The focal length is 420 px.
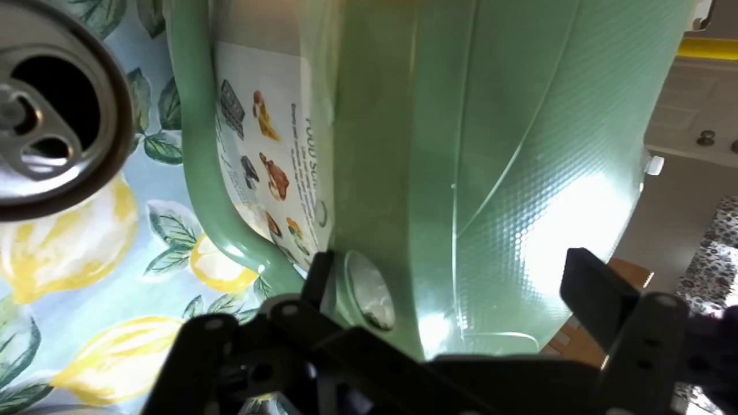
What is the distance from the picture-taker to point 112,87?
0.358 feet

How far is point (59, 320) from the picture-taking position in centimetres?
25.9

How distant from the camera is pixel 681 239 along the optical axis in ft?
5.680

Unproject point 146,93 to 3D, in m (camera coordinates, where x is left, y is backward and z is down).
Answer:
(0.136, -0.254, -0.070)

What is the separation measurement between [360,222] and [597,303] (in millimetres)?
81

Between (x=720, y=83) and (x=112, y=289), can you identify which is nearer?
(x=112, y=289)

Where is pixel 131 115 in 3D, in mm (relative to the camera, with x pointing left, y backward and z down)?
(65, -114, -26)

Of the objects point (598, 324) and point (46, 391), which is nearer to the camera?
point (598, 324)

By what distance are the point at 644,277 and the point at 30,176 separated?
1.313m

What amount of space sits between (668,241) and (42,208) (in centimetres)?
209.1

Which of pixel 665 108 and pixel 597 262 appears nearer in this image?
pixel 597 262

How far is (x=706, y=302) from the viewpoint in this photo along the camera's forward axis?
149.4 cm

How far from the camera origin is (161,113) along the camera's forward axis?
0.866ft

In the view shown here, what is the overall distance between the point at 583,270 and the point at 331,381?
97mm

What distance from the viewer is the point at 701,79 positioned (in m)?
2.504

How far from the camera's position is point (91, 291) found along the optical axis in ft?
0.877

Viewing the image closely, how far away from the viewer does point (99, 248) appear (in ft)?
0.861

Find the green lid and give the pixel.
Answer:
[519,116]
